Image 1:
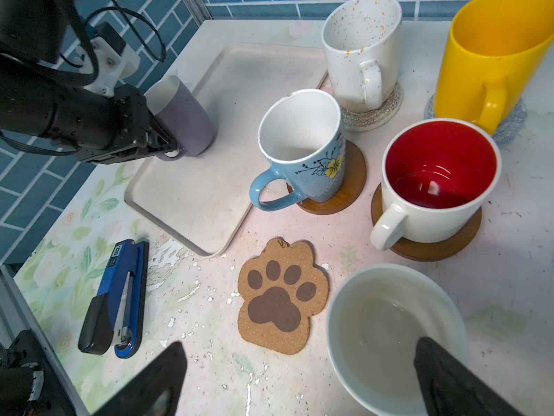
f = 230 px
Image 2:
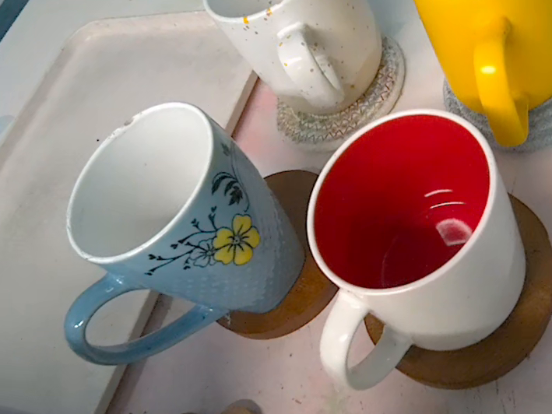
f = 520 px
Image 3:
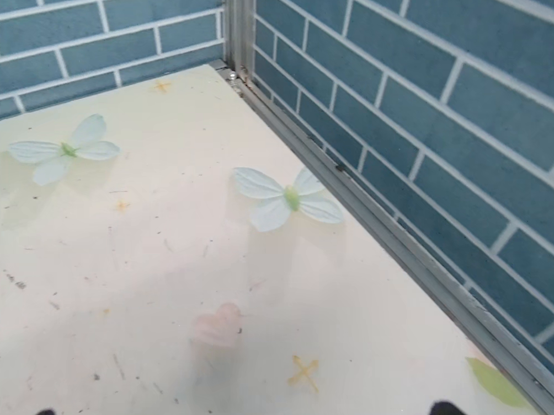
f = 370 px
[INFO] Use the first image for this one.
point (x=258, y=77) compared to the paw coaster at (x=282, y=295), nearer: the paw coaster at (x=282, y=295)
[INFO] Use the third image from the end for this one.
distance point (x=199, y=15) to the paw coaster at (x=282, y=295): 72.7cm
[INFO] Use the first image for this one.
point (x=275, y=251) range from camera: 30.6cm
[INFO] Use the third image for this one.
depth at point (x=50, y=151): 37.8cm
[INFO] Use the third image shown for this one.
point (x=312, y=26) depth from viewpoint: 42.2cm
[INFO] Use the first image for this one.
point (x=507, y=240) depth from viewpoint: 21.5cm
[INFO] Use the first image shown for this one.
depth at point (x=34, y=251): 52.7cm
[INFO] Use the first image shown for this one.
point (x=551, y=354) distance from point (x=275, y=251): 27.6cm
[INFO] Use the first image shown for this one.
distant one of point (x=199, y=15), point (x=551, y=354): point (x=199, y=15)
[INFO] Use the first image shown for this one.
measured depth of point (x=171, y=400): 8.4cm
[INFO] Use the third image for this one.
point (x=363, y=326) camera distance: 28.7cm
